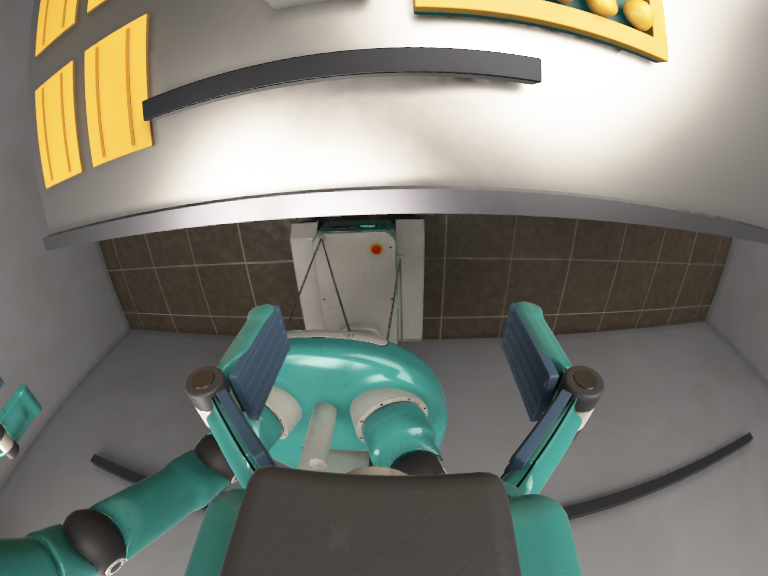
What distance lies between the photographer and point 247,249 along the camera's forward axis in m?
1.358

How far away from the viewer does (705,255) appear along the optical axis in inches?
47.84

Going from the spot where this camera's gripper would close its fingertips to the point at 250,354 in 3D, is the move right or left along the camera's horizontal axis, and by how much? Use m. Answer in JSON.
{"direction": "left", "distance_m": 0.051}

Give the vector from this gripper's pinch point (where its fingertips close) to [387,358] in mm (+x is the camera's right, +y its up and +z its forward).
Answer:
(2, -118, 469)

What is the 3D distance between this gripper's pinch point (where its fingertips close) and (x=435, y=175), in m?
0.294

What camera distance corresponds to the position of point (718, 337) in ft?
4.112

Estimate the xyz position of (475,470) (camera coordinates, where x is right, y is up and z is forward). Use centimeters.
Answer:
(29.6, -59.0, 89.3)

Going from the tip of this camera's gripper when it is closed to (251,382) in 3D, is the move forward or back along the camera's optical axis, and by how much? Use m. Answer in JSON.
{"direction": "back", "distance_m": 0.033}

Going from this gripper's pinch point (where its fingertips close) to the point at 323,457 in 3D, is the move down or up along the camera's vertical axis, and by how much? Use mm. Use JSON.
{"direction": "down", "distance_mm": 299}

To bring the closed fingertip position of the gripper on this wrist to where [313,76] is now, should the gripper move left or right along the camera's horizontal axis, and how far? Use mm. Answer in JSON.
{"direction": "left", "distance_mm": 81}

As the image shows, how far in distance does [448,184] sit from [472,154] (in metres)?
0.049

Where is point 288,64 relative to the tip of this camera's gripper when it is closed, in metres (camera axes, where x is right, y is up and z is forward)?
(-0.109, 0.261, 0.146)

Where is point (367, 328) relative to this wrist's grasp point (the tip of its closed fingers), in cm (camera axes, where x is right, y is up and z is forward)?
(-6.8, -13.8, 108.5)

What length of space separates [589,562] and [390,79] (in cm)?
118.3

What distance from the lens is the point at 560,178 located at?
365mm

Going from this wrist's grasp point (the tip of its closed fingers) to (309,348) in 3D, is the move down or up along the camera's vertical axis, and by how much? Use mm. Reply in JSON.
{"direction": "down", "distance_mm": 100}

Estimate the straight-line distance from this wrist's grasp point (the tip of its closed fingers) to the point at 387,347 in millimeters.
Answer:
503

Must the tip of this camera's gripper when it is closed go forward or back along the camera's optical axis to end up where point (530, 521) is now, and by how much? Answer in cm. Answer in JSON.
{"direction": "back", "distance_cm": 9.5}

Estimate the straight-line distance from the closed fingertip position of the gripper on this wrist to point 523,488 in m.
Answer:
0.084

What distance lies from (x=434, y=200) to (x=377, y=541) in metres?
0.371
